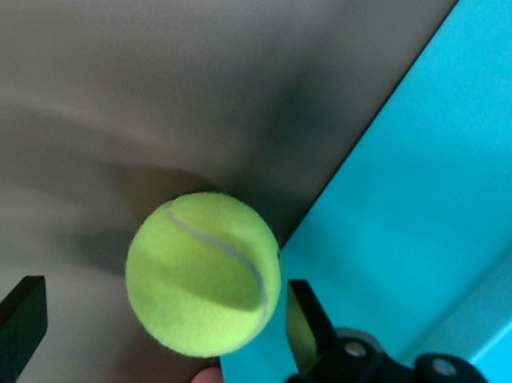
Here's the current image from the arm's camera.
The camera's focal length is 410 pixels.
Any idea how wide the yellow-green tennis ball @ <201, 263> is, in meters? 0.061 meters
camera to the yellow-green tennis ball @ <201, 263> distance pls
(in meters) 0.150 meters
